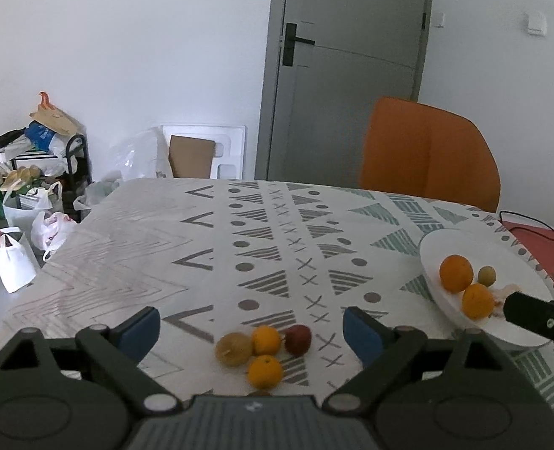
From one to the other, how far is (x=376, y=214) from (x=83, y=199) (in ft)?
4.998

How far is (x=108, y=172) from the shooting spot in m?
1.558

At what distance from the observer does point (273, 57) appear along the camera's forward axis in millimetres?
1445

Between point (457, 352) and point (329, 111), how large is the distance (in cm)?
168.9

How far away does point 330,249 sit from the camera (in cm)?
35.5

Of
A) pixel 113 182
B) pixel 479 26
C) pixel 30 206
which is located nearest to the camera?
pixel 479 26

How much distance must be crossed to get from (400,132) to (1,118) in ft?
7.203

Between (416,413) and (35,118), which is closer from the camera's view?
(416,413)

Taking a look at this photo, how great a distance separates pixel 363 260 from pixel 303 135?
56.35 inches

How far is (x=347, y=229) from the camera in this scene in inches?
16.14

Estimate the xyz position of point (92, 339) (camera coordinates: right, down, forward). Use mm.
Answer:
(-56, 34, 79)

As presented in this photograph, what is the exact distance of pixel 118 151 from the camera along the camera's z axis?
1.472 meters

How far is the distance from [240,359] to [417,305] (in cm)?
19.3

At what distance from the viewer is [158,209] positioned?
406mm

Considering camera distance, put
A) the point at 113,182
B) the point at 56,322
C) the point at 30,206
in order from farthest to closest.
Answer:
the point at 113,182, the point at 30,206, the point at 56,322

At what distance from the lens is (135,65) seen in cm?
138.0

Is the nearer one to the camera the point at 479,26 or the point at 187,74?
the point at 479,26

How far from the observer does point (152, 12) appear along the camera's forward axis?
49.13 inches

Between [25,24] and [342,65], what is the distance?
185.3cm

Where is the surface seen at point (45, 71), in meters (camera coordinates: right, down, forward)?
(-1.298, -0.906, 1.279)

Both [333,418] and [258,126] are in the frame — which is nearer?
[333,418]

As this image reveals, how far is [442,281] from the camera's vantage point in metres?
0.317

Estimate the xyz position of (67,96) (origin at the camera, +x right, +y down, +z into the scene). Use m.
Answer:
(-1.167, -0.752, 1.387)
